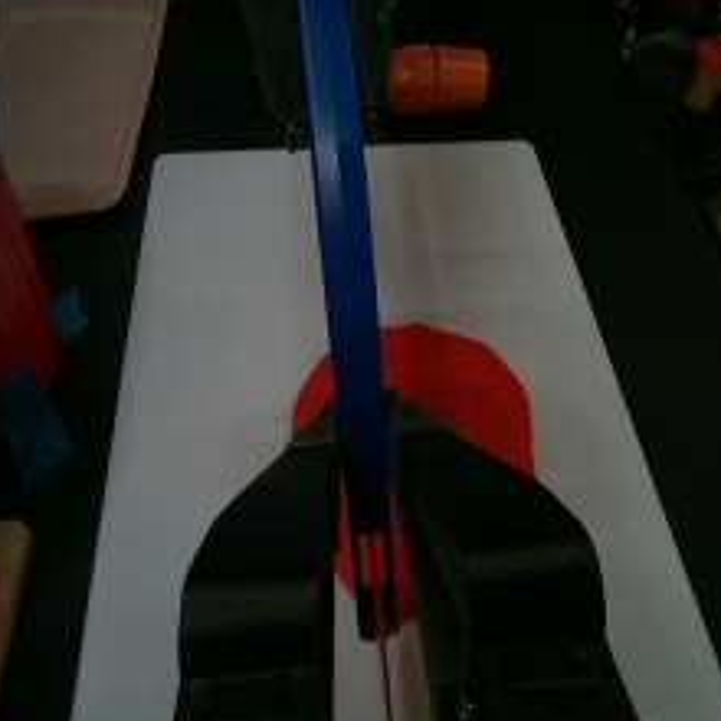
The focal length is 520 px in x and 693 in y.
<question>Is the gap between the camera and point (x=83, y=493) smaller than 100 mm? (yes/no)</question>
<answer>no</answer>
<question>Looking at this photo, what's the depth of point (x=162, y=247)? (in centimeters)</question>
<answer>31.9</answer>
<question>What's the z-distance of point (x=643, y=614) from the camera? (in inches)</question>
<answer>9.3</answer>
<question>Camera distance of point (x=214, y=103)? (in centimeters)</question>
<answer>39.0</answer>
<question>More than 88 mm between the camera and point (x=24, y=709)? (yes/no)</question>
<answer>yes</answer>
